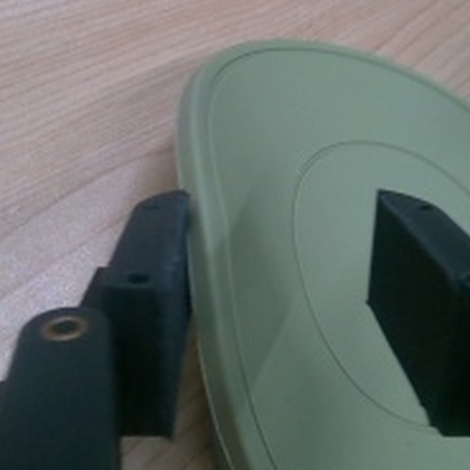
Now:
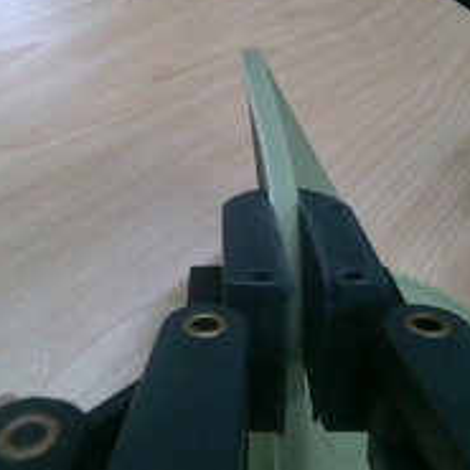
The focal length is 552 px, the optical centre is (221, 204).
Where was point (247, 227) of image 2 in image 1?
on the gripper
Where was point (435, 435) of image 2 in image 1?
on the gripper
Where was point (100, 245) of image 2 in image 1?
[100, 64]
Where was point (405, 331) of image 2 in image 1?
on the gripper
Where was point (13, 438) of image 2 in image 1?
on the gripper
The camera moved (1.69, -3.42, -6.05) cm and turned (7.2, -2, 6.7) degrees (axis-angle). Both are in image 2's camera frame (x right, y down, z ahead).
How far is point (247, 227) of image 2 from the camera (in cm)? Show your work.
In image 1: it moves with the camera, so can't triangulate
Depth ≈ 9.5 cm
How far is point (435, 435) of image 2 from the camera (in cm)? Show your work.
In image 1: it moves with the camera, so can't triangulate
Depth ≈ 5.7 cm
